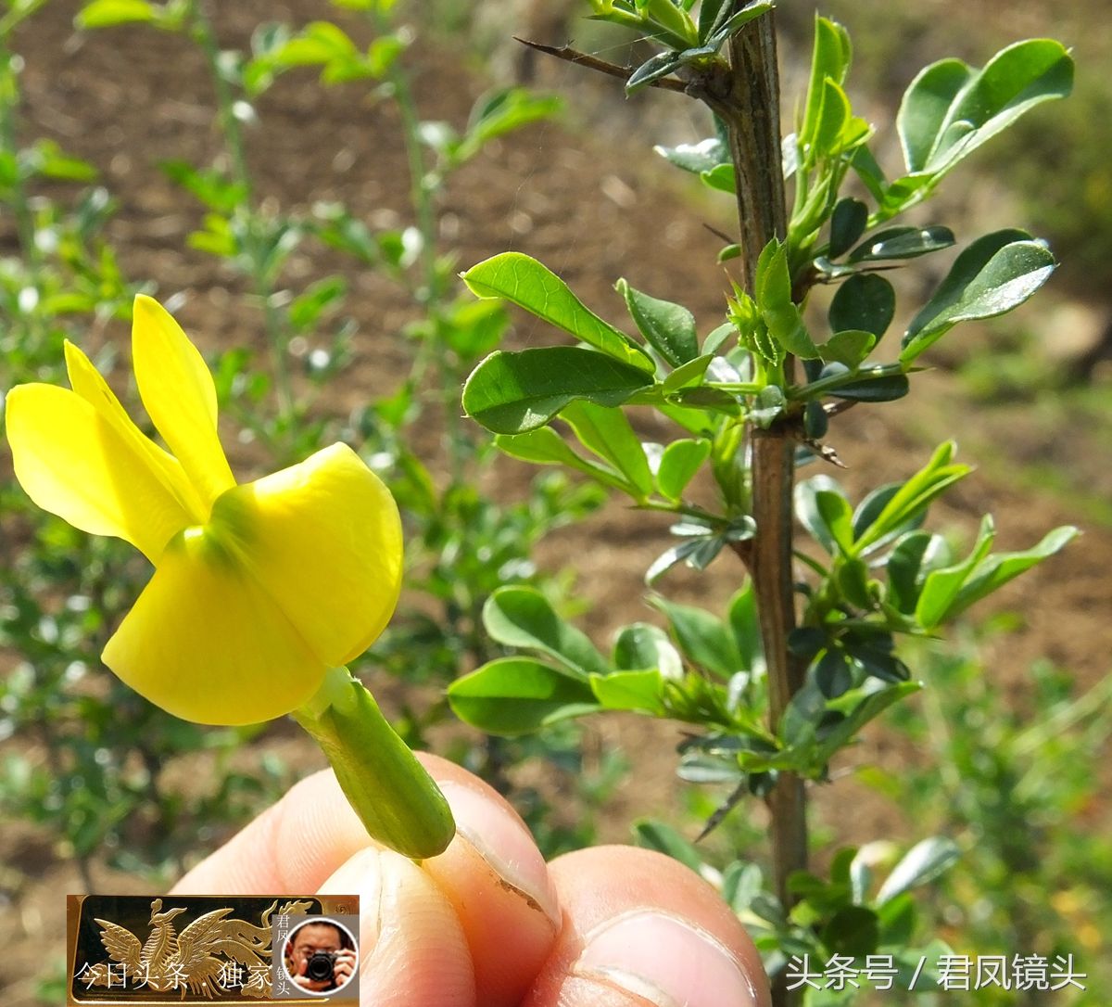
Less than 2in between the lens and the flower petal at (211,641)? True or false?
False
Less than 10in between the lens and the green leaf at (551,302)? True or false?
True
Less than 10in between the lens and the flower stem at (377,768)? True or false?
True
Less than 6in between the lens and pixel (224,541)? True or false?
True
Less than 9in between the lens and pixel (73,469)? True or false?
True
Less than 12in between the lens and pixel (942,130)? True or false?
True
